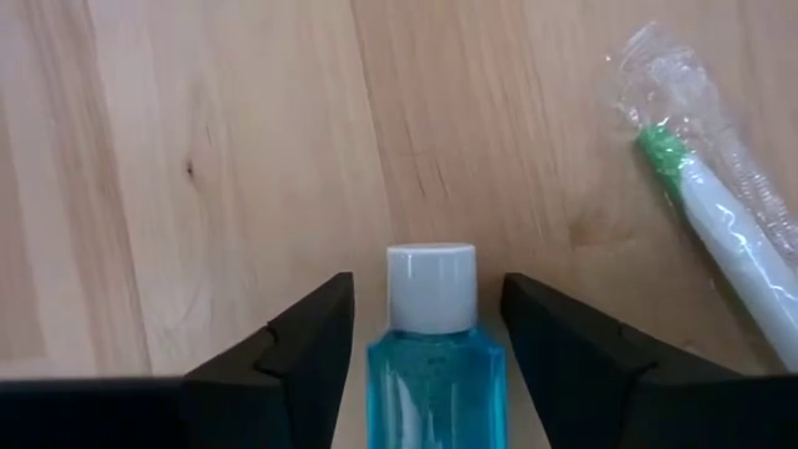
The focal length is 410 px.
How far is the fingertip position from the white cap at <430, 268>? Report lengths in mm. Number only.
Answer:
20
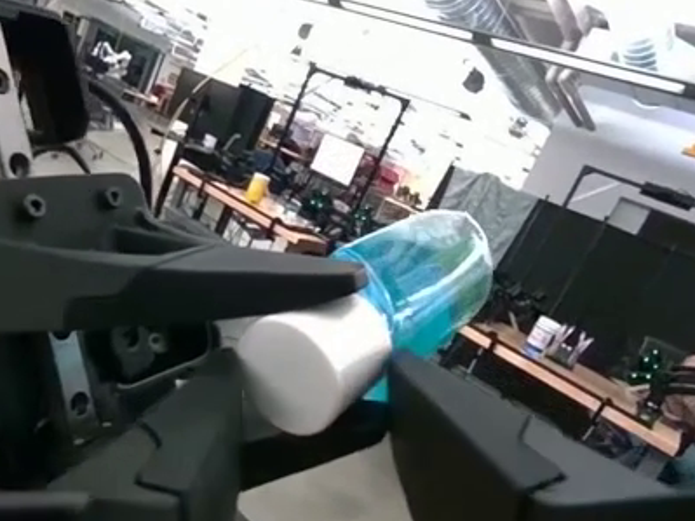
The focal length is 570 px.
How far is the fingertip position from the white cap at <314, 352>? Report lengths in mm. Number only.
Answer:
18
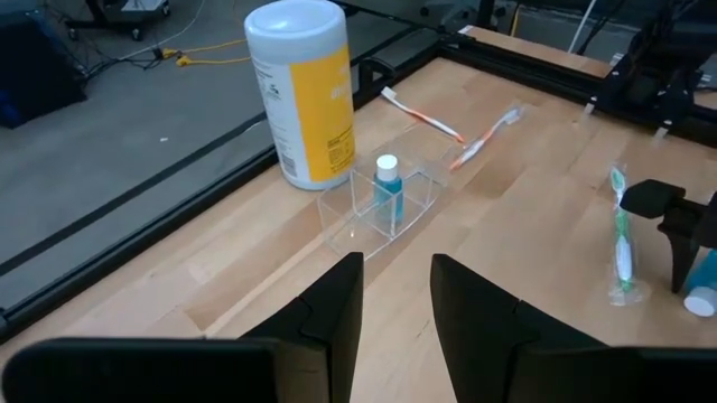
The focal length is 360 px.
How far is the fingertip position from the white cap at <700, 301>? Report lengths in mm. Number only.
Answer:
417
